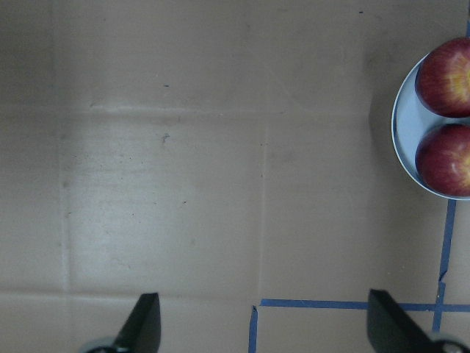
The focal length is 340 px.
Input: How far across, left or right, is the apple at (443, 77) from the jaws?
Output: 18.8 cm to the right
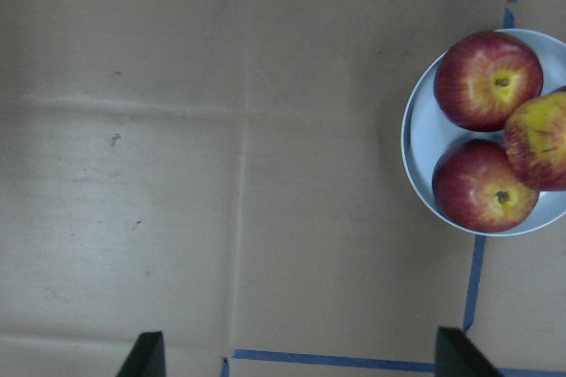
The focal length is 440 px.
Input: How far across, left or right, is the apple at (488, 74) from the jaws?
Output: 15.4 cm to the right
